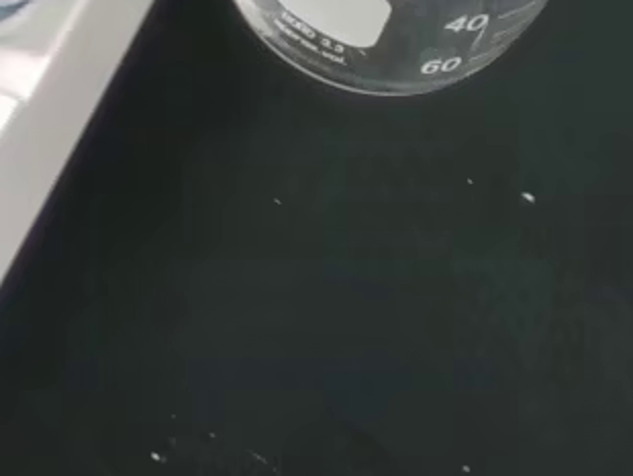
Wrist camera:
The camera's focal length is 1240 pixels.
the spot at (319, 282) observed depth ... 33 centimeters.
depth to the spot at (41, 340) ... 31 centimeters.
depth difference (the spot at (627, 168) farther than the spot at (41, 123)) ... 8 centimeters.
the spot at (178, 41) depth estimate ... 37 centimeters.
